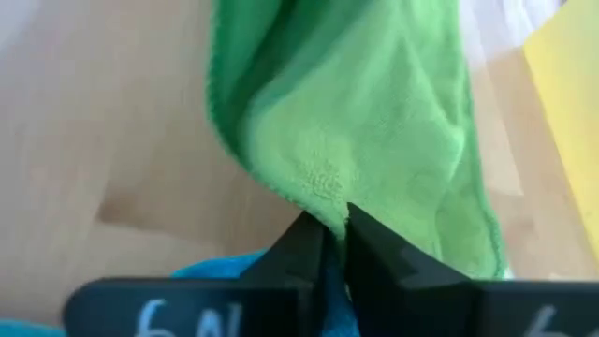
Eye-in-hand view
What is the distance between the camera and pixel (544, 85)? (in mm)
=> 265mm
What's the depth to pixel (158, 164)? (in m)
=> 0.116m
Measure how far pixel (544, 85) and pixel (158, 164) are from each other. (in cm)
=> 31.5cm
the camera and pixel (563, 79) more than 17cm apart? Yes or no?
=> Yes
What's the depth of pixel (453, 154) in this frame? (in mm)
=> 171mm
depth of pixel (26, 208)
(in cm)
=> 9.5cm
